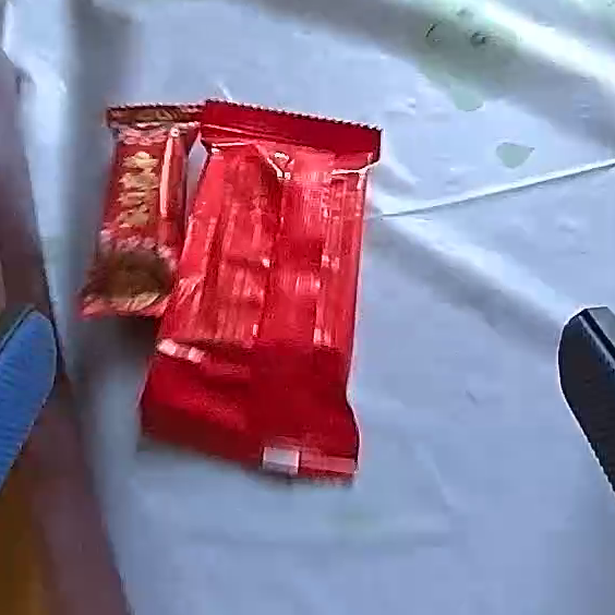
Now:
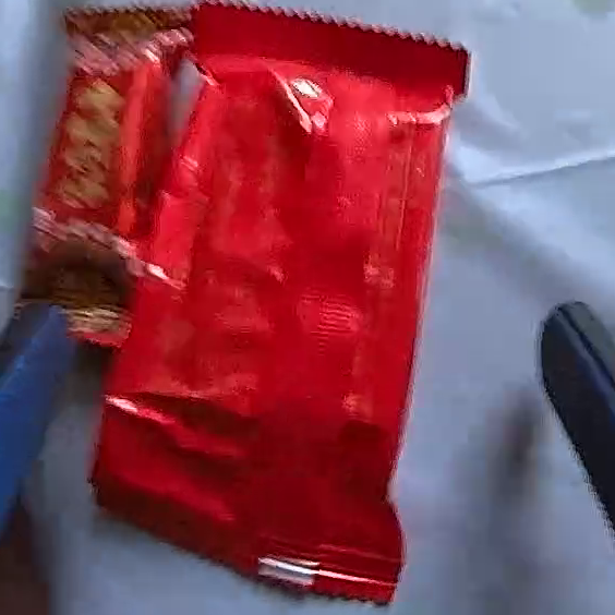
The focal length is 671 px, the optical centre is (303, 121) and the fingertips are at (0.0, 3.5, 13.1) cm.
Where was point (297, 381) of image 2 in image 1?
[283, 327]
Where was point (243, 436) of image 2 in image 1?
[249, 366]
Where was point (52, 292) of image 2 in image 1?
[108, 286]
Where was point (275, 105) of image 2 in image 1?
[258, 165]
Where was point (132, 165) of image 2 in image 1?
[166, 202]
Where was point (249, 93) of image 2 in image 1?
[241, 158]
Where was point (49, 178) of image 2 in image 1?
[108, 211]
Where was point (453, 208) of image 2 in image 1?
[374, 229]
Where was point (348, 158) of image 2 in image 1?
[306, 195]
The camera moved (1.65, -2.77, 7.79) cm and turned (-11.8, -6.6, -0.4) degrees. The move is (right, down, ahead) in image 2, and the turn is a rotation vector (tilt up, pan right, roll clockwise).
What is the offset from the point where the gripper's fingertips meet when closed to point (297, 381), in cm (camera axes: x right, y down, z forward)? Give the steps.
Same point in image 1: (283, 327)
Lens distortion: noticeable, but triangulation still works here
With the camera's turn undone = (283, 327) rotated by (11.8, 6.6, 0.4) degrees = (359, 183)
Shift in y = 183 - 381 = -198 px
Pixels from centre = 183 - 121 = 62 px
Depth = (focal length × move down - pixels from centre × move ahead) / shift = (671 × (-2.77) - 62 × 7.79) / (-198) = (-1858.67 - 482.98) / (-198) = -2341.65 / (-198) = 11.8 cm
Right of the camera ≈ -0.1 cm
Down from the camera ≈ 4.8 cm
Offset = (right, down, depth) - fingertips = (-0.1, 4.8, 11.8) - (0.0, 3.5, 13.1) = (-0.1, 1.3, -1.3) cm
Between the fingers? yes
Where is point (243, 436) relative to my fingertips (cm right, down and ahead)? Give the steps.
Same point in image 1: (249, 366)
Lens distortion: noticeable, but triangulation still works here
With the camera's turn undone = (249, 366) rotated by (11.8, 6.6, 0.4) degrees = (326, 218)
Shift in y = 218 - 436 = -218 px
Pixels from centre = 218 - 121 = 97 px
Depth = (focal length × move down - pixels from centre × move ahead) / shift = (671 × (-2.77) - 97 × 7.79) / (-218) = (-1858.67 - 755.63) / (-218) = -2614.3 / (-218) = 12.0 cm
Right of the camera ≈ -1.2 cm
Down from the camera ≈ 6.1 cm
Offset = (right, down, depth) - fingertips = (-1.2, 6.1, 12.0) - (0.0, 3.5, 13.1) = (-1.2, 2.6, -1.1) cm
Between the fingers? no
